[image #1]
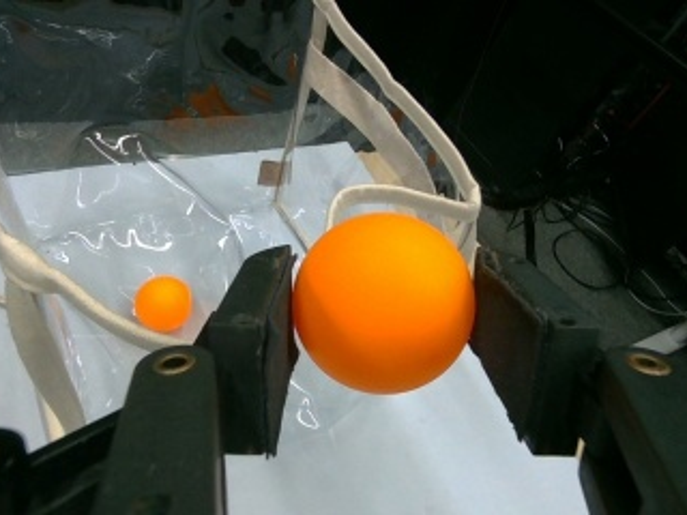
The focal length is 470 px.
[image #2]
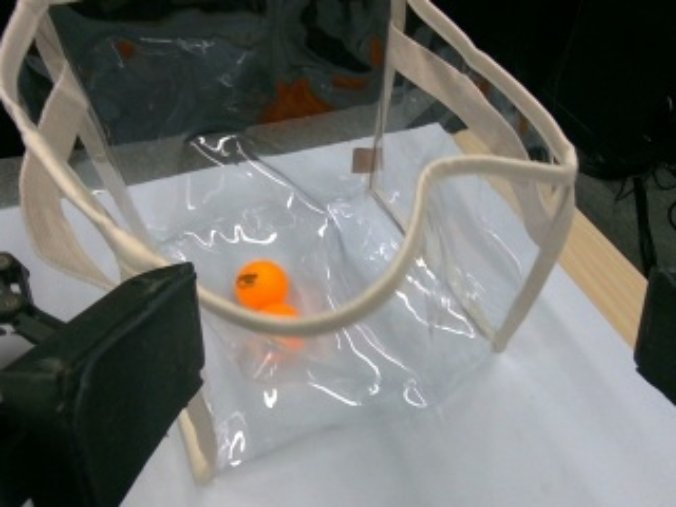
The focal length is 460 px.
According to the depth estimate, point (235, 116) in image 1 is 398 mm from the camera.
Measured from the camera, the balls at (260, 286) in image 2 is 348 mm away.
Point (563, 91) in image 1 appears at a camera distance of 1378 mm.
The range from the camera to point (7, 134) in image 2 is 1256 mm.
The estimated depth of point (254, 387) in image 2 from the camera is 333 mm.
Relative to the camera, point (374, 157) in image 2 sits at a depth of 425 mm.
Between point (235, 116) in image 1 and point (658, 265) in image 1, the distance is 1825 mm.
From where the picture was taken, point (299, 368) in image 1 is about 362 mm away.
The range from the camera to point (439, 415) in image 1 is 371 mm.
